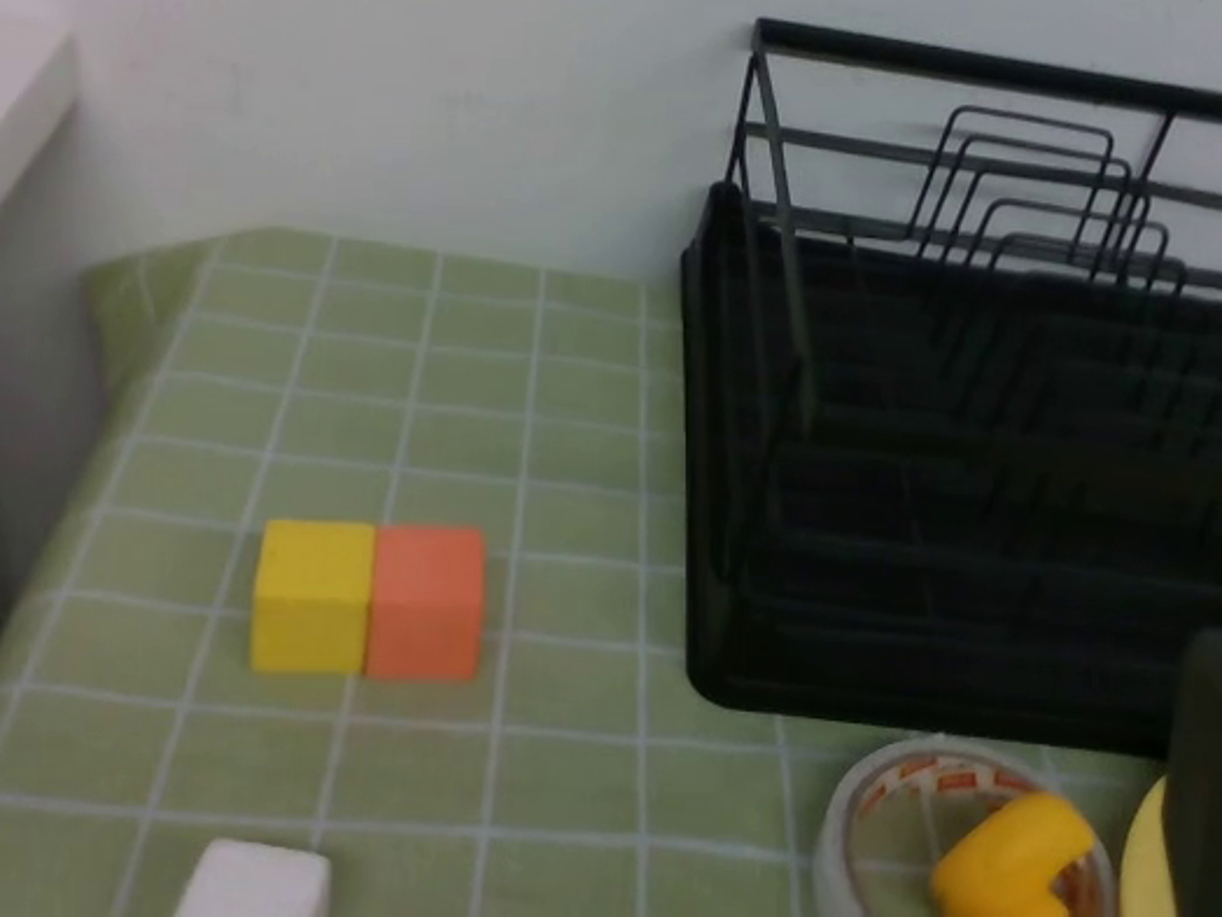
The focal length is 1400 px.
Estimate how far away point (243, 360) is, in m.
0.623
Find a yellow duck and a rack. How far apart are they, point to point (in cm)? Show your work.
Yellow duck: at (996, 871), depth ≈ 43.7 cm
Rack: at (1013, 449), depth ≈ 44.3 cm
Difference across the image ≈ 13.0 cm
Depth difference = 44.3 − 43.7 = 0.6 cm
Straight-line distance = √(difference across the image² + depth difference²) = √(13.0² + 0.6²) = 13.0 cm
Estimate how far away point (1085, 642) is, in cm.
53.4
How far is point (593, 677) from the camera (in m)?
0.514
